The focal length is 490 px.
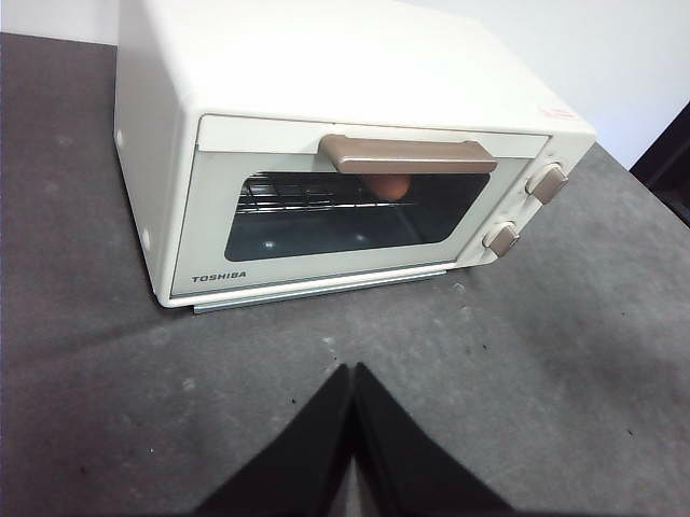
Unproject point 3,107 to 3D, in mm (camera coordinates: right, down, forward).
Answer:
(-348, -152, 488)

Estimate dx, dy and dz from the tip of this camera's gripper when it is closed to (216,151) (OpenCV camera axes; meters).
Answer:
(-0.079, -0.091, 0.155)

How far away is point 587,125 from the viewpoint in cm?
43.7

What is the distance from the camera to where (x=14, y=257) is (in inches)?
15.05

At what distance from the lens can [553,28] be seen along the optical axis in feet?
2.912

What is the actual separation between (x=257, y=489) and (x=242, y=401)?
314mm

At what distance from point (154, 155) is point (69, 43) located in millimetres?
404

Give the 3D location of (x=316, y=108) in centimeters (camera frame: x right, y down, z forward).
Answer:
(-2.2, -8.9, 28.8)

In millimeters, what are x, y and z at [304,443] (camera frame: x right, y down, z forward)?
(-8, 31, 84)

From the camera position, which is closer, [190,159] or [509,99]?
[190,159]

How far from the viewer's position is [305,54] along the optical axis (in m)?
0.332

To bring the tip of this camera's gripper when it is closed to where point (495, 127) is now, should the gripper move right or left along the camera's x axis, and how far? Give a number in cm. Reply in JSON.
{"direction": "right", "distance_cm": 10.5}

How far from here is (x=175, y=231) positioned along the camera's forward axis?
31.5 cm

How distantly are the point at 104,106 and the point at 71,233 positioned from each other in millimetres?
198

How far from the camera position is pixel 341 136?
0.999ft

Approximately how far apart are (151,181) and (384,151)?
0.535 feet

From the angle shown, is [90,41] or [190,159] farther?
[90,41]

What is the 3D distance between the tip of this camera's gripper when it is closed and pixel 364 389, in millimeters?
20

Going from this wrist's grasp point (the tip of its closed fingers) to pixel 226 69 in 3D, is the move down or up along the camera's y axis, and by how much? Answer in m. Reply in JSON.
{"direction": "up", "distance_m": 0.138}

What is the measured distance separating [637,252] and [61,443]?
784mm

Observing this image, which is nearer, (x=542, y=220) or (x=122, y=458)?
(x=122, y=458)

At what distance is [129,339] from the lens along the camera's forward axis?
371 millimetres

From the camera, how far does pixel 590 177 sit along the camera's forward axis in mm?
899

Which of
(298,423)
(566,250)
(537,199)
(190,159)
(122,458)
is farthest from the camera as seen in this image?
(566,250)

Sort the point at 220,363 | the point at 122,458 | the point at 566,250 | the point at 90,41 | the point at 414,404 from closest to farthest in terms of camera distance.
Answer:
the point at 122,458
the point at 220,363
the point at 414,404
the point at 90,41
the point at 566,250

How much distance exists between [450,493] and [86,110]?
1.914 ft

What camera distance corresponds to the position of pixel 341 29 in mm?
385
